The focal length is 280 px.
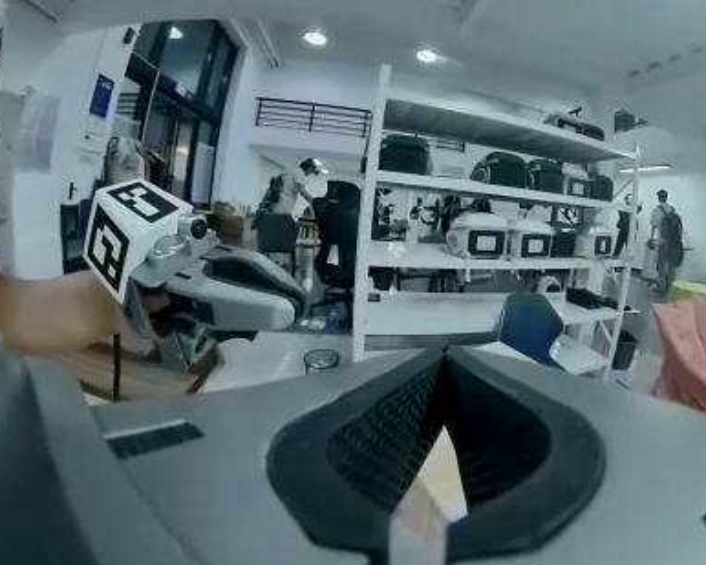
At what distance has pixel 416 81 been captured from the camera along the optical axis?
554.4 cm

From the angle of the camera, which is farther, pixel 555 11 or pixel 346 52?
pixel 346 52

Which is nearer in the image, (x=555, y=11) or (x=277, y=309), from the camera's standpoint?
(x=277, y=309)

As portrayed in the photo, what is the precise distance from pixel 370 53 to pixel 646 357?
783.0cm

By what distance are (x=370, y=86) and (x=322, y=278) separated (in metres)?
6.45

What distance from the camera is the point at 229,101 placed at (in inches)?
232.63

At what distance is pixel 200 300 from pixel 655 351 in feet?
11.76

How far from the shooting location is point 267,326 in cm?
23.0

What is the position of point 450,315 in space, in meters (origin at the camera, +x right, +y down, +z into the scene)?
(0.594, 0.223, 1.679)

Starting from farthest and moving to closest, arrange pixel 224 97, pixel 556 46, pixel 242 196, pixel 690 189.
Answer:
1. pixel 242 196
2. pixel 224 97
3. pixel 690 189
4. pixel 556 46

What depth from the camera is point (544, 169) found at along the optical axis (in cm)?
136.3

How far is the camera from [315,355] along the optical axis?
6.643 feet

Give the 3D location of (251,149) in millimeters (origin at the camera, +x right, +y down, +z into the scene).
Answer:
(-3046, -3556, 7417)

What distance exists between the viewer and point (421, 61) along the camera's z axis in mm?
5101

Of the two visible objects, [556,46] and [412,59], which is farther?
[412,59]

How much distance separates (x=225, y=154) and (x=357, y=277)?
21.175ft

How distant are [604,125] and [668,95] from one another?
130.4 centimetres

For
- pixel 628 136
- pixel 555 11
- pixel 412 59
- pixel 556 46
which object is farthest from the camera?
pixel 412 59

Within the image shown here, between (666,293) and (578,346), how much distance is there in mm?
3467

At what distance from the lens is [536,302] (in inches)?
57.08

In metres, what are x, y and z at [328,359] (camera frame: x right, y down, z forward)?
(-0.178, 0.528, 2.012)

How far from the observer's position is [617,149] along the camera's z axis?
1.17 metres

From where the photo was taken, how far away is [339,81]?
6.42m
